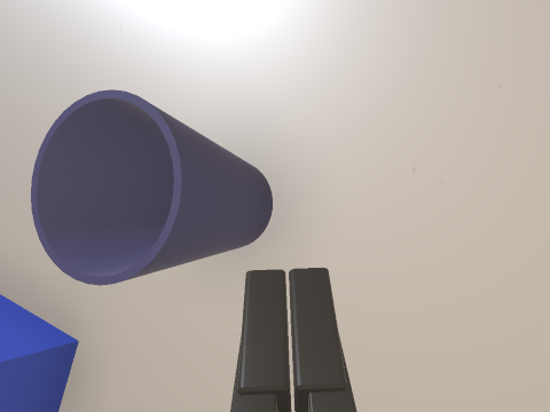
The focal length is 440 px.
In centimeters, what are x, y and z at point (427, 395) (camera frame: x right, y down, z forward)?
(6.8, 8.4, 19.7)

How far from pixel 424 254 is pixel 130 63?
208 millimetres

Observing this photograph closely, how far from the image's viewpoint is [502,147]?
192 millimetres

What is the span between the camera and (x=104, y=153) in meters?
0.19

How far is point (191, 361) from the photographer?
0.25 metres

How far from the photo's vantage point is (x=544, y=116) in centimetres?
18.6

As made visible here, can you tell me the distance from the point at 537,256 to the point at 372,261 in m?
0.07

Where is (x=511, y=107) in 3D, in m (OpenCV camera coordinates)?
(0.102, -0.043, 0.191)

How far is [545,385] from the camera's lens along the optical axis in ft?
0.59

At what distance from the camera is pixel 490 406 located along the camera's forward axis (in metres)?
0.19

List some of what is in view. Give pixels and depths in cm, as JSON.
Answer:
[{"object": "cup", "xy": [130, 191], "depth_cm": 20.7}]

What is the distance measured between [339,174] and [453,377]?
105mm

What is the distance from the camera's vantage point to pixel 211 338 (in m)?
0.24

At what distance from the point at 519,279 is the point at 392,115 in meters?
0.09

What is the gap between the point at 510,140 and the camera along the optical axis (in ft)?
0.62
